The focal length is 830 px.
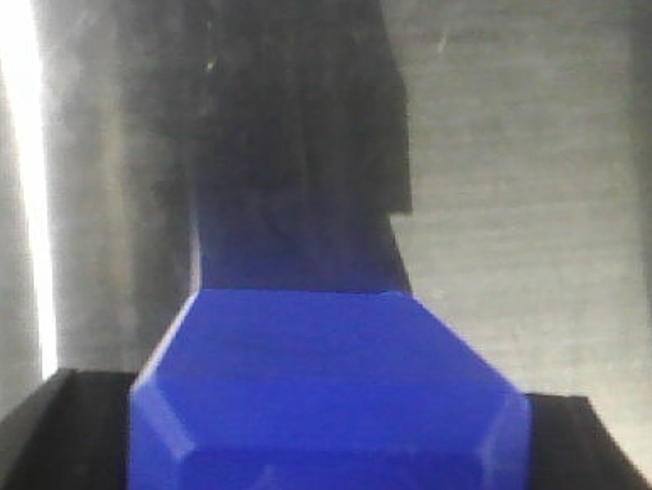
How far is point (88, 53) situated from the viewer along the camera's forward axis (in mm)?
150

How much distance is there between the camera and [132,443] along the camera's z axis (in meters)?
0.090

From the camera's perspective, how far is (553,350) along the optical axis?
0.539ft

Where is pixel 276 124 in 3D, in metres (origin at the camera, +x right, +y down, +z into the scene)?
(-0.009, -0.023, 0.155)

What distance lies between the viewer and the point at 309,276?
0.519ft

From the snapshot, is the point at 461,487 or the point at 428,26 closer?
the point at 461,487

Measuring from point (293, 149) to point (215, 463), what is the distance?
0.276 feet

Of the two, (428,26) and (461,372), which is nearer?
(461,372)

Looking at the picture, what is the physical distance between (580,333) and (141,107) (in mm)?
95

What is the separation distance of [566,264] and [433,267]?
0.086 ft

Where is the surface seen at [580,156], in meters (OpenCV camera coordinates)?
(0.049, -0.017, 0.162)

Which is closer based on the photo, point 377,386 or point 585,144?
point 377,386

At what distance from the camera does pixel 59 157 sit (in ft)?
0.493

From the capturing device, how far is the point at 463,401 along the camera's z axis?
9.0 centimetres

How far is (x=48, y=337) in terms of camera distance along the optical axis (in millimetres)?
152

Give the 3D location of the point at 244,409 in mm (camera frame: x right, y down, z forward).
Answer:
(-9, 17, 86)

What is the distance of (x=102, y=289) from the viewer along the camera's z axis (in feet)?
0.501

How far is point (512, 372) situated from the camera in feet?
0.536

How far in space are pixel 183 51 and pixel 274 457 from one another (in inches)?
3.63

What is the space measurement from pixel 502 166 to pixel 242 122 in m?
0.050

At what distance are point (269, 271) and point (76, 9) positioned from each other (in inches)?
2.31
